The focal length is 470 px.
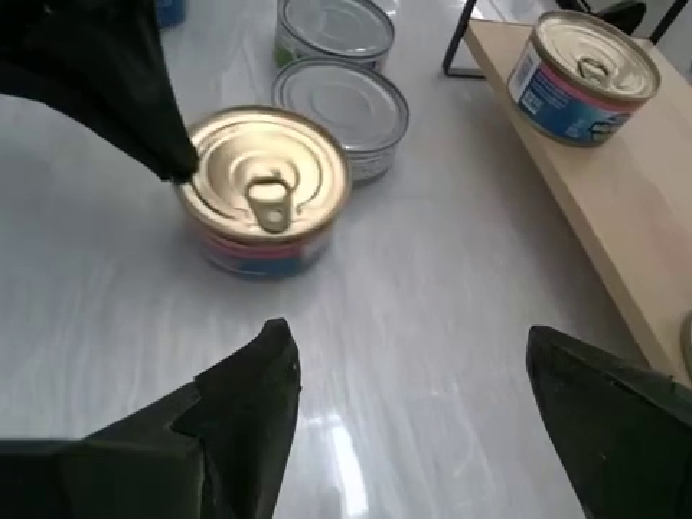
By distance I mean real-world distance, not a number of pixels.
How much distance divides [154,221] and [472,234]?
18.5 centimetres

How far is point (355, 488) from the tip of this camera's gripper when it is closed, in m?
0.122

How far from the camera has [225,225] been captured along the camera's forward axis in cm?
21.4

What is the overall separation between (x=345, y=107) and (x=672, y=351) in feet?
0.728

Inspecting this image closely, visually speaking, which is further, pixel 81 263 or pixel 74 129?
pixel 74 129

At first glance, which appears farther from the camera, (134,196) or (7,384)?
(134,196)

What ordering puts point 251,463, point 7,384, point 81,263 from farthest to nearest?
point 81,263 → point 7,384 → point 251,463

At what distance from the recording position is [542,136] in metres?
0.292

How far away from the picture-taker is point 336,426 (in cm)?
21.2

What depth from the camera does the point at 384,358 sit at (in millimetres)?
235

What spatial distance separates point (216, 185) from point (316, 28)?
0.542ft

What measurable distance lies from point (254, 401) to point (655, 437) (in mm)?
59

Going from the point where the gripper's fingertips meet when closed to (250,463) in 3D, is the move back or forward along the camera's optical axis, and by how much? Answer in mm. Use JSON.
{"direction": "back", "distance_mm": 34}

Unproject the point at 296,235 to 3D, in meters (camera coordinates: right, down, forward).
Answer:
(-0.023, -0.011, 0.220)

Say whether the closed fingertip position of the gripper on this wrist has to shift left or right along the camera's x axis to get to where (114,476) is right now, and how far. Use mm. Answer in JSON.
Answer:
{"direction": "left", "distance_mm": 39}

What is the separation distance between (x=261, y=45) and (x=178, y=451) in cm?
35.1

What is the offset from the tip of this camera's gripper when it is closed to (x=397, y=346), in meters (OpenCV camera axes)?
(0.008, 0.026, 0.132)

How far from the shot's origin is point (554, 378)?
0.090 meters

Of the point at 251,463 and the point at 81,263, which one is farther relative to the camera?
the point at 81,263

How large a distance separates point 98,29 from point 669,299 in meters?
0.289

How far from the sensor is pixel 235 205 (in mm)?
221

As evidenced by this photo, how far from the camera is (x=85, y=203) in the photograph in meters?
0.249

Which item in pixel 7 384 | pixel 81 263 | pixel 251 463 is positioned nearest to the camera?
pixel 251 463

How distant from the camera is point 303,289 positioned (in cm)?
24.7

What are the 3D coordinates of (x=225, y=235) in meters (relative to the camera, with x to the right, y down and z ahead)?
(-0.054, -0.011, 0.215)

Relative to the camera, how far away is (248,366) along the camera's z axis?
81 millimetres

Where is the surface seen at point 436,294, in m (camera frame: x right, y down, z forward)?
(0.051, 0.020, 0.262)
